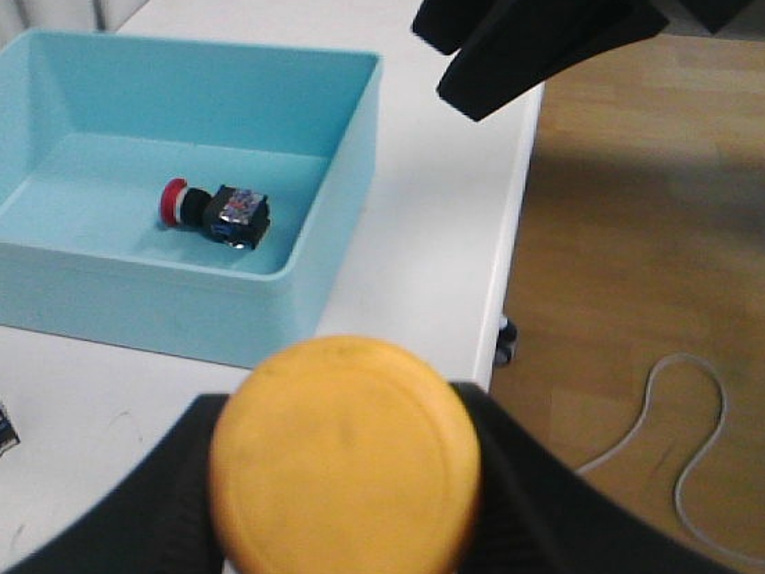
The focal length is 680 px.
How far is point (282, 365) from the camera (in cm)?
9.5
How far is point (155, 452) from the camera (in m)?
0.093
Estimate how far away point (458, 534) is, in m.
0.086
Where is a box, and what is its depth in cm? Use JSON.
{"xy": [43, 164], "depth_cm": 59.8}
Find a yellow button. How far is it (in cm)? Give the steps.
Position in the image: (345, 452)
Edge pixels: (209, 470), (478, 470)
Size in pixels = 478 − 209 = 269 px
Real size ≈ 3.5 cm
Depth = focal length × real size / size in pixels = 680 × 3.5 / 269 = 8.8 cm
